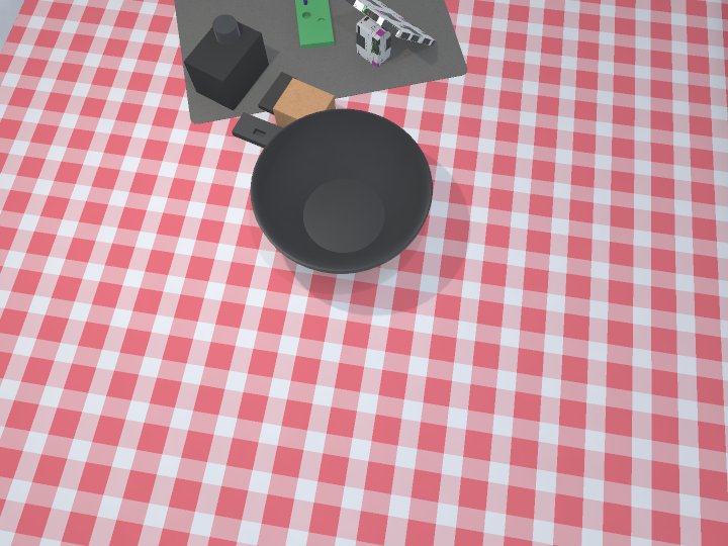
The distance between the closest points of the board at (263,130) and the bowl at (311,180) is 5.7 cm.
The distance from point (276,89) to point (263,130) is 7.7 cm.
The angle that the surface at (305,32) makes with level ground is 0 deg.
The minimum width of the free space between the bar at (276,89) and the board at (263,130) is 2.0 cm.
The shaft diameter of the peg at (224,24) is 3.4 cm.
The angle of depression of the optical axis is 70 deg.
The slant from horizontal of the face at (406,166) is 59 deg.
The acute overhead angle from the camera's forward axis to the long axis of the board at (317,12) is 7 deg.
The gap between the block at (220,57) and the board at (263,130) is 2.0 cm.
